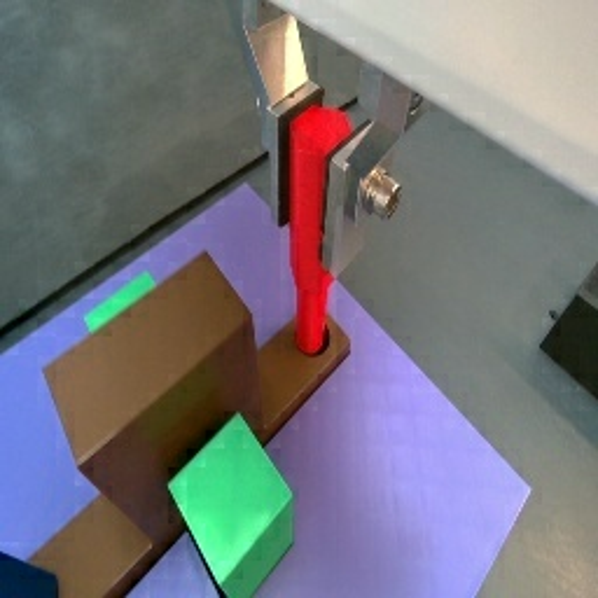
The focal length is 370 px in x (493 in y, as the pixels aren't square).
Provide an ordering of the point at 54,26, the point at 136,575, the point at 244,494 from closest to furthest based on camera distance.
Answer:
the point at 244,494, the point at 136,575, the point at 54,26

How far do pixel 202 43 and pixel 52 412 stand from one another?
0.901ft

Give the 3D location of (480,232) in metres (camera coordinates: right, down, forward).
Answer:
(0.174, -0.048, 0.336)

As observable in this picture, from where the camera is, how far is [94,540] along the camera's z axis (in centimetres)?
15.4

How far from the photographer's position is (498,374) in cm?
26.6

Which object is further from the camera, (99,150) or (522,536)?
(99,150)

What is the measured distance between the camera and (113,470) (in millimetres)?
110

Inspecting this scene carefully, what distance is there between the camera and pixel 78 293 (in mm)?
300

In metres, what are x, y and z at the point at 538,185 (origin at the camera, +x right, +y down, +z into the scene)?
(0.250, -0.088, 0.367)

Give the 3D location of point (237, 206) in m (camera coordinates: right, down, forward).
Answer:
(-0.040, -0.052, 0.268)

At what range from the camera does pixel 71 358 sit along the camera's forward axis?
0.375 feet

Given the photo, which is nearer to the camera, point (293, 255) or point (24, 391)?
point (293, 255)

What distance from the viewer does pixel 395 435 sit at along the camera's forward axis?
7.37 inches

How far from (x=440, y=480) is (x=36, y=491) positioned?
194mm

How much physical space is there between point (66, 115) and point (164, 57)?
0.301 feet

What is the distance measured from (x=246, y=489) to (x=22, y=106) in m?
0.294

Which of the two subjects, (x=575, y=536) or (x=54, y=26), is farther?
(x=54, y=26)

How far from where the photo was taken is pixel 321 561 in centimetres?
16.0

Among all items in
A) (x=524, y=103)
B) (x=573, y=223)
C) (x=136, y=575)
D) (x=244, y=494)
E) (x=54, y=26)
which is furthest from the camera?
(x=573, y=223)

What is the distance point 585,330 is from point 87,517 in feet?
1.000

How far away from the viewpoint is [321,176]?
129 mm

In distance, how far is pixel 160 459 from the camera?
0.125 meters

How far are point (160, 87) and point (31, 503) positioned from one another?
265 mm
